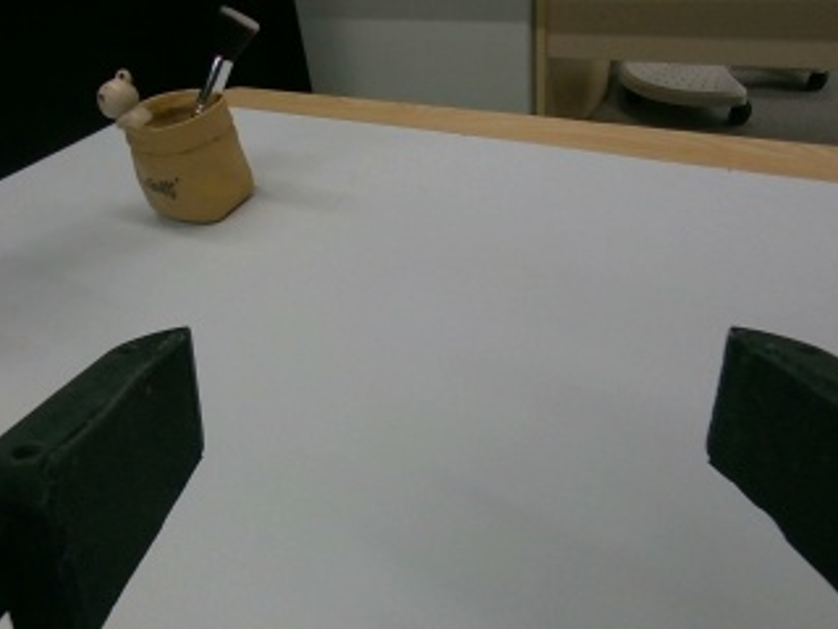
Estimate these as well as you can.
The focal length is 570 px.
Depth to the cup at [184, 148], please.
38.6 cm
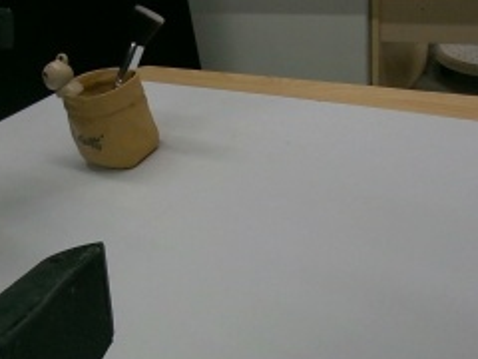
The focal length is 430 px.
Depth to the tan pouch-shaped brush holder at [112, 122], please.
39.6 cm
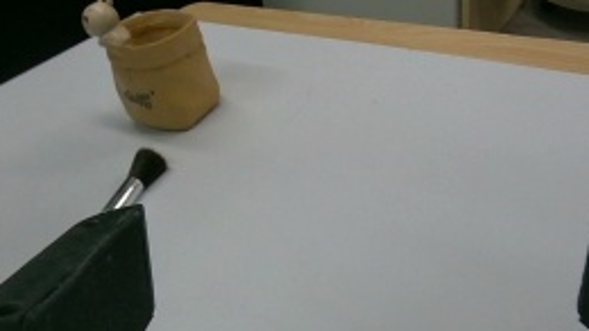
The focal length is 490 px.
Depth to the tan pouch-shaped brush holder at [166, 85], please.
37.9 cm
